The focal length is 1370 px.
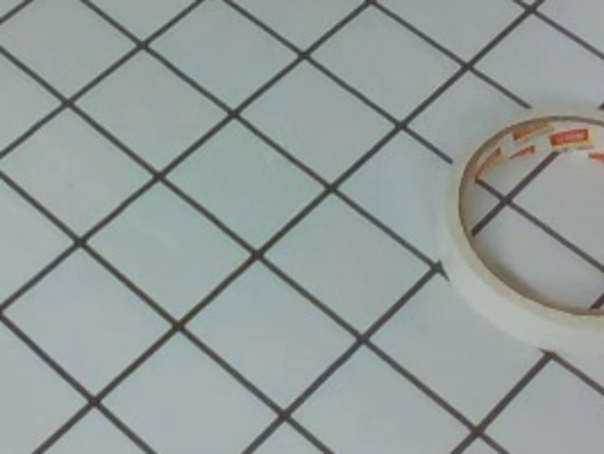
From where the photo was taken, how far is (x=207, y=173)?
50.6 cm

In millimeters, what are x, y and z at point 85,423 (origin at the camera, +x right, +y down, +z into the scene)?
(-71, 65, 446)

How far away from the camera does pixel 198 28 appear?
0.544 m

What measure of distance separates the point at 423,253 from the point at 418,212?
1.8 centimetres

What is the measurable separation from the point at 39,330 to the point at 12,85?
108 mm

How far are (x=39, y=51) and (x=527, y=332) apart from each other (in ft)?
0.700

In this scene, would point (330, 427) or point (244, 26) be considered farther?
point (244, 26)

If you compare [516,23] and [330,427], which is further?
[516,23]

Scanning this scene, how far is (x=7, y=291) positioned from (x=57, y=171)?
2.12 inches

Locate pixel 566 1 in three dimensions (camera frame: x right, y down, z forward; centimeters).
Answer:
(10.6, -9.1, 57.2)

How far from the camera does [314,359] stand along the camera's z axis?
46.8cm

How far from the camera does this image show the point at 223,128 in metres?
0.518

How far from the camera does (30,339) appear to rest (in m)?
0.461

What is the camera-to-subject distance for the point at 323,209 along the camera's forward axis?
0.502 meters

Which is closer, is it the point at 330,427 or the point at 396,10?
the point at 330,427

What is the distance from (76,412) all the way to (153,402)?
0.085ft

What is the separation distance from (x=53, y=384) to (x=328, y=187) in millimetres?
127

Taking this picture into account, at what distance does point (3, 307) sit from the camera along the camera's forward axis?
0.466m

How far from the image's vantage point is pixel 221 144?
0.514m

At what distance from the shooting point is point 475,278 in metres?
0.475

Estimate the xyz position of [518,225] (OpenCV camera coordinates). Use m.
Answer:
(0.078, 0.000, 0.507)
